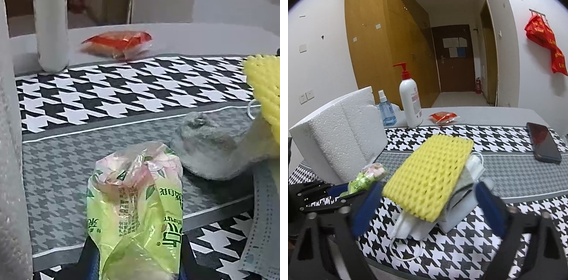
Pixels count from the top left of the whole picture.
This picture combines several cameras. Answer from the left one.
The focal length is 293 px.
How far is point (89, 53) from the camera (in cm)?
36.4
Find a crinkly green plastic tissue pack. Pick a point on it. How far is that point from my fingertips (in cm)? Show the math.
Where the fingertips would meet: at (135, 245), depth ≈ 13.1 cm
Crinkly green plastic tissue pack: at (134, 242), depth ≈ 10.7 cm
Forward = object depth - fingertip depth = 10.7 - 13.1 = -2.4 cm
Right of the fingertips ≈ 0.0 cm
Down from the fingertips ≈ -0.7 cm
Straight-line distance = √(forward² + right² + down²) = √((-2.4)² + 0.0² + (-0.7)²) = 2.5 cm
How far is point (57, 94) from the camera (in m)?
0.28
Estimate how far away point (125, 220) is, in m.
0.12
